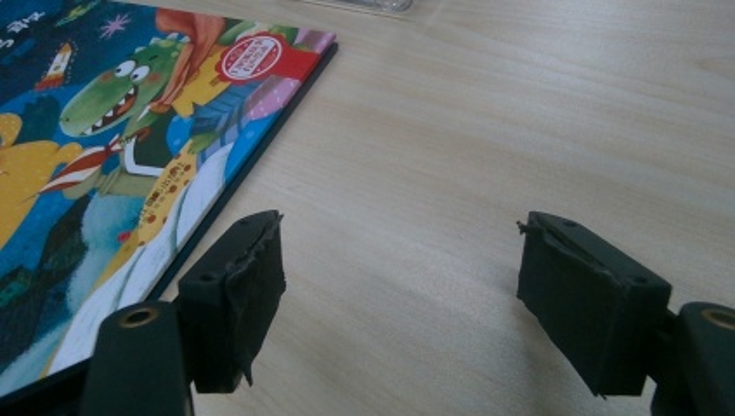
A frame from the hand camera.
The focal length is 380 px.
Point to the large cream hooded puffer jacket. I can't find the large cream hooded puffer jacket in this picture.
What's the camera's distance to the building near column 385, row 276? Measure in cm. I don't see a building.
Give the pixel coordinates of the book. column 111, row 130
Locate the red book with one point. I don't see any red book in this image.
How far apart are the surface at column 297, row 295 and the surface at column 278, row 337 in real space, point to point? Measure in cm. They're about 1.5 centimetres apart.
